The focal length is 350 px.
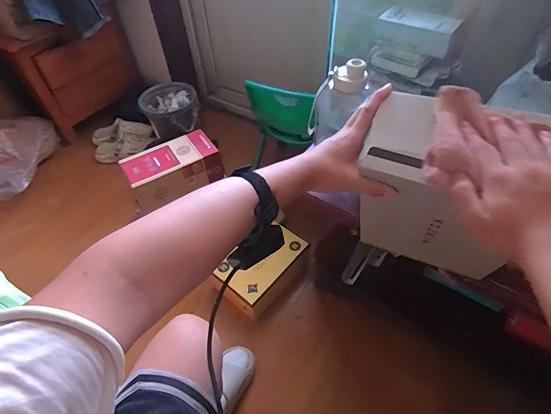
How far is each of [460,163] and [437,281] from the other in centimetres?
71.8

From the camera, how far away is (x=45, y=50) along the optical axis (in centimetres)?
141.0

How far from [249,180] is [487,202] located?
0.240 m

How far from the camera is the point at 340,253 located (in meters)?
1.146

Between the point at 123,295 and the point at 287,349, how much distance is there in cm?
90.2

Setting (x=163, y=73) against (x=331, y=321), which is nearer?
(x=331, y=321)

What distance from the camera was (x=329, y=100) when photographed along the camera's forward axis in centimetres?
75.1

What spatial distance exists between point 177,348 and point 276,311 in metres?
0.635

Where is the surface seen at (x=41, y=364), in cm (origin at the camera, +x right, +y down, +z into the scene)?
(-13.5, 9.1, 20.1)

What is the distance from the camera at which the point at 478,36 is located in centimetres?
80.3

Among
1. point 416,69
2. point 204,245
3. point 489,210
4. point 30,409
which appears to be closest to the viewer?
point 30,409

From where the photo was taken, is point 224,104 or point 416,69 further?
point 224,104

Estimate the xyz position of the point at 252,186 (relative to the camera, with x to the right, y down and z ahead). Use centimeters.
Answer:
(-2.4, -2.1, 36.4)

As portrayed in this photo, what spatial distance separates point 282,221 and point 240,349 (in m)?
0.482

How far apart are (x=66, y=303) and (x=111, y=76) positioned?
169.8cm

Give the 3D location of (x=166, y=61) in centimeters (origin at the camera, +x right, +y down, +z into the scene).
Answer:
(-57.0, -76.2, 181.9)

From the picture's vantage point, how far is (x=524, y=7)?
0.734 meters

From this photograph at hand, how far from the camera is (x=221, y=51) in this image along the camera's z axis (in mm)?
1592

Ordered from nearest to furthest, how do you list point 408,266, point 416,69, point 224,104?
point 416,69
point 408,266
point 224,104

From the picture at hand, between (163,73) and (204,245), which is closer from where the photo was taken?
(204,245)

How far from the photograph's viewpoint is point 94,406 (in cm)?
22.8

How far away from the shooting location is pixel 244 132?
1.936 m

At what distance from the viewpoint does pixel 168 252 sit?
0.928 feet
